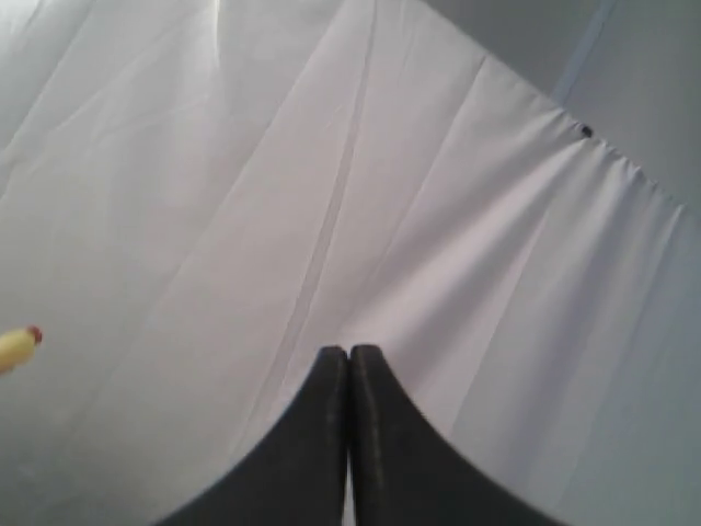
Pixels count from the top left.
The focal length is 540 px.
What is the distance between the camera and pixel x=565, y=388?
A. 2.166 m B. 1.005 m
B
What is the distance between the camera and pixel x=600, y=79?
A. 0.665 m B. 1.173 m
B
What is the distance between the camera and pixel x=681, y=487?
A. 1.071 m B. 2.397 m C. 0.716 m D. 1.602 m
A
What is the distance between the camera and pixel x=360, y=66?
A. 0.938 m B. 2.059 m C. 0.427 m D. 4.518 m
A
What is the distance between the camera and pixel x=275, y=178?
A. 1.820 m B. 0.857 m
B
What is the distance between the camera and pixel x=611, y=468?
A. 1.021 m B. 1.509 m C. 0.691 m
A
